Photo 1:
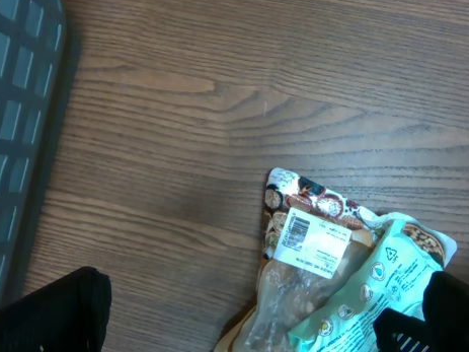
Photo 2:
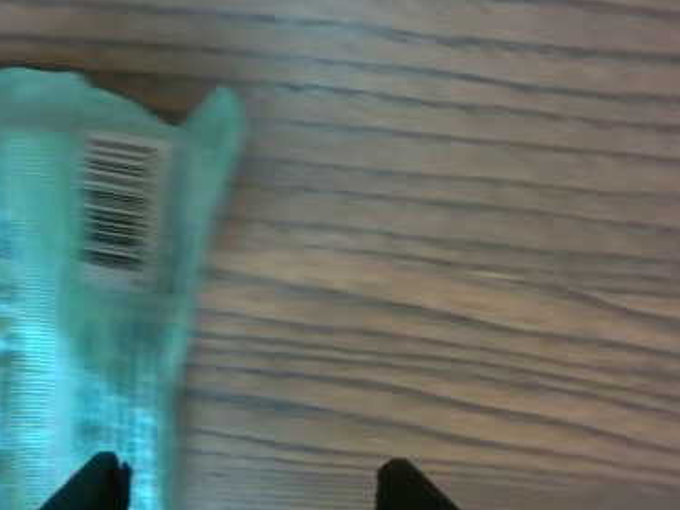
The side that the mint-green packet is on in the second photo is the left.
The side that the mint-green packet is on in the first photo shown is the right.
